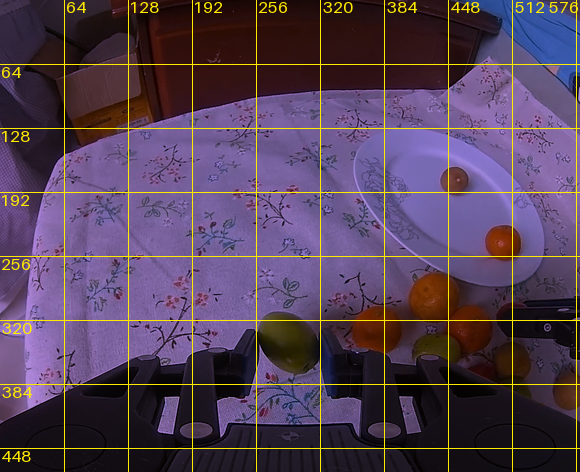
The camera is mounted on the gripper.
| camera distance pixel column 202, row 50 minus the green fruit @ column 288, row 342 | 147 millimeters |
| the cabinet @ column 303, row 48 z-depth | 318 millimeters |
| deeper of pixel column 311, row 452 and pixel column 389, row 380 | pixel column 389, row 380 |
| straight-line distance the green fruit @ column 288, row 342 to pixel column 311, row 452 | 85 millimeters |
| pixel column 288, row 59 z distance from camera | 325 millimeters |
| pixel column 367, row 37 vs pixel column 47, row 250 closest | pixel column 47, row 250 |
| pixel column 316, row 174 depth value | 285 millimeters |
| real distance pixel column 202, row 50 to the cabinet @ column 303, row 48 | 111 millimeters |
